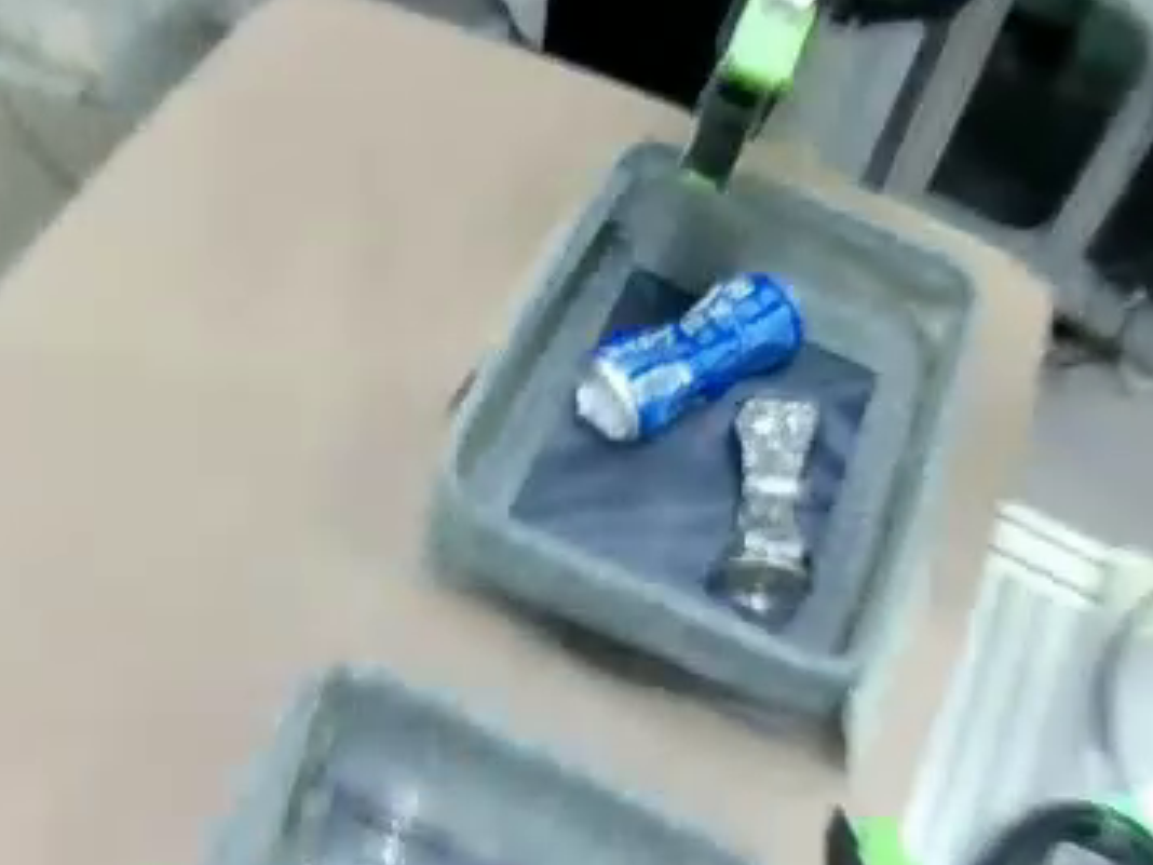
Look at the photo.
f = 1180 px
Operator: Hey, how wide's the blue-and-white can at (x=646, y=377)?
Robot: ~4.7 cm
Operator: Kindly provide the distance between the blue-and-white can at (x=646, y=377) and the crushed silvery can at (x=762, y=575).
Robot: ~11.9 cm
